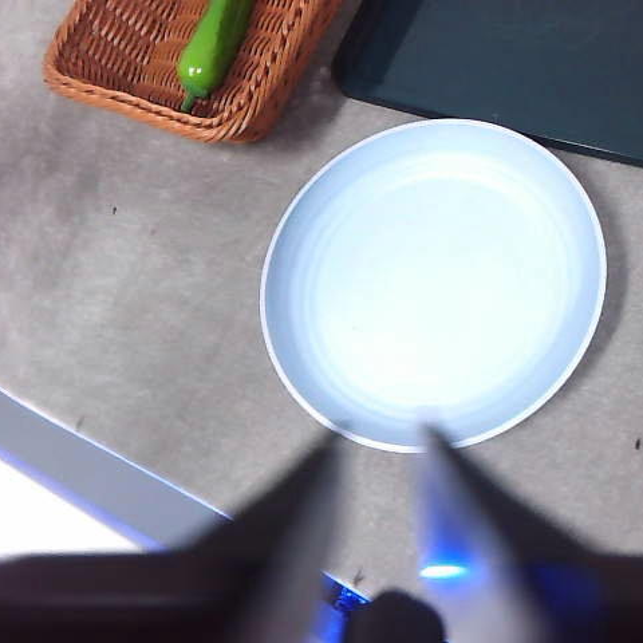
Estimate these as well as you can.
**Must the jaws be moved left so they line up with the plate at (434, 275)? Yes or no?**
No

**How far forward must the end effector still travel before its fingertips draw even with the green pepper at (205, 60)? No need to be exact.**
36 centimeters

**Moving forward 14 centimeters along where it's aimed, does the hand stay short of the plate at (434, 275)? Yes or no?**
Yes

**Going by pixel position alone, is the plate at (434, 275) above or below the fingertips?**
Above

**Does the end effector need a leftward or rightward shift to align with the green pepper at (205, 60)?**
Left

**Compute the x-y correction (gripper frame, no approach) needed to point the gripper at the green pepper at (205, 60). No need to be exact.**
13 centimeters left, then 9 centimeters up

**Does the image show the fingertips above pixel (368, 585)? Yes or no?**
Yes

